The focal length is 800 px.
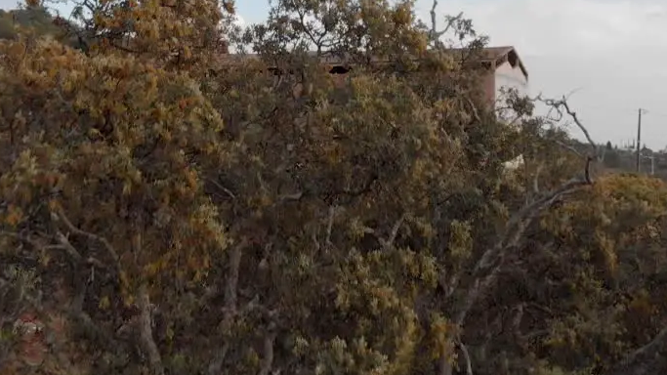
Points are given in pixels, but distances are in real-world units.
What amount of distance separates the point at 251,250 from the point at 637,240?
3.68 metres

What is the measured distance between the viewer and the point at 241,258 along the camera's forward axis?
235 inches

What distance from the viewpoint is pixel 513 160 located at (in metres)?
7.61

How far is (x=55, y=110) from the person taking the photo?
4.69 meters

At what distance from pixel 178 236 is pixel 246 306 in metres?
1.05

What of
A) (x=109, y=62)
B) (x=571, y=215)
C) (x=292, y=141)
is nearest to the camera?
(x=109, y=62)

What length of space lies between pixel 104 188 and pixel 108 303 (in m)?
1.03

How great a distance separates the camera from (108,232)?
5.05 metres

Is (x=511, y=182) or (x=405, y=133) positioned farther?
(x=511, y=182)

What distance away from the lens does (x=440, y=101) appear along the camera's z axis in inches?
248

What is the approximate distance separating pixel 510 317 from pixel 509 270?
2.79ft

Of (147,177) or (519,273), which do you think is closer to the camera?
(147,177)

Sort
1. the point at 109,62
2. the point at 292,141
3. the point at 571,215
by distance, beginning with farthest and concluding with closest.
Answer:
the point at 571,215 > the point at 292,141 > the point at 109,62

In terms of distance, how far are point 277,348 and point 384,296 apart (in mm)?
1223

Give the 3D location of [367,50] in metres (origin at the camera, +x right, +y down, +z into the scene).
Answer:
(0.29, -1.16, 6.70)

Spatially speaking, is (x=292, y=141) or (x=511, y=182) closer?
(x=292, y=141)

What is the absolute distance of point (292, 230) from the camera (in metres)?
5.67

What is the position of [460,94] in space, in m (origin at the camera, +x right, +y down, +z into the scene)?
(1.13, -0.83, 7.02)

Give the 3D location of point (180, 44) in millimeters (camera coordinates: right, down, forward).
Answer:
(-1149, -1082, 6074)

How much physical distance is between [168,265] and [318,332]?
1.17 m

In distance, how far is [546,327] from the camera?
747 cm

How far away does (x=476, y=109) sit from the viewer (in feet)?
23.7

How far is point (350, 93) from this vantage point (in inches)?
224
